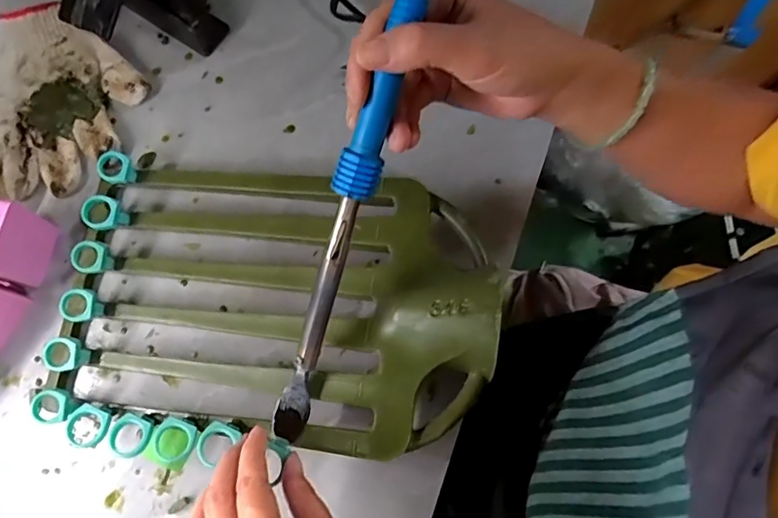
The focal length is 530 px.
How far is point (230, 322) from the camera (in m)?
0.336
